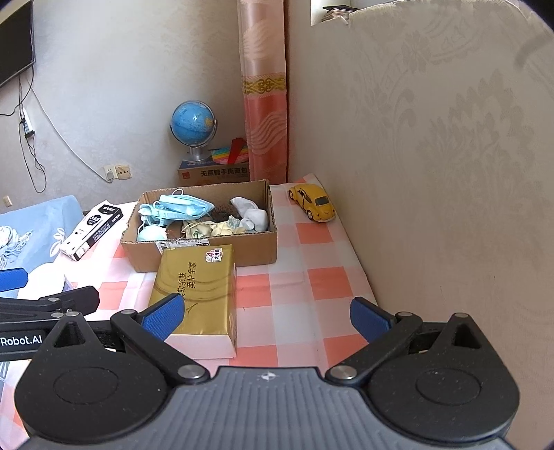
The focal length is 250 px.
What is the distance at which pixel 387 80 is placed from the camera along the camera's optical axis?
0.773 feet

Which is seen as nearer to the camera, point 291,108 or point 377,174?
point 377,174

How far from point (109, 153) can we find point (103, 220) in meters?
1.01

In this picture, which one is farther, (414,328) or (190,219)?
(190,219)

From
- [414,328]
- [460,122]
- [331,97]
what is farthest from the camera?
[331,97]

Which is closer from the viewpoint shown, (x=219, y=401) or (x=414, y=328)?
(x=219, y=401)

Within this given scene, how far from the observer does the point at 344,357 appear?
262mm

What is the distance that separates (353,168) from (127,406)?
40.5cm

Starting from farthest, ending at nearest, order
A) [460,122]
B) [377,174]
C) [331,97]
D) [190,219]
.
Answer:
[331,97] → [190,219] → [377,174] → [460,122]

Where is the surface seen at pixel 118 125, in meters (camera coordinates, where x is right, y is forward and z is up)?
(-0.791, 1.106, 0.594)

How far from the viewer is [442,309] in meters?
0.19

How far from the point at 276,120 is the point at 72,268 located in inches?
30.11

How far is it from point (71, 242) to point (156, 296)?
1.031 feet

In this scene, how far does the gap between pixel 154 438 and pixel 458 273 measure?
22.8 cm

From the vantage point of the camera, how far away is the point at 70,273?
37.5 centimetres

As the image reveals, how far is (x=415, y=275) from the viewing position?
24.0 cm

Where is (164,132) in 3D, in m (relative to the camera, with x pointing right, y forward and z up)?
(-0.537, 1.181, 0.544)

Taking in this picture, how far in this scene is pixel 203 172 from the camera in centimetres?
110.4

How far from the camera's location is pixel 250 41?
2.079 ft

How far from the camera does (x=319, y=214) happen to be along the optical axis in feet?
1.46

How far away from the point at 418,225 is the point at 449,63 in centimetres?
16.1

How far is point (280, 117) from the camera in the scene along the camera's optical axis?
0.84 m

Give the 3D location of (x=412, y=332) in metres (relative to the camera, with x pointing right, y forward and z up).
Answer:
(0.048, 0.072, -0.031)
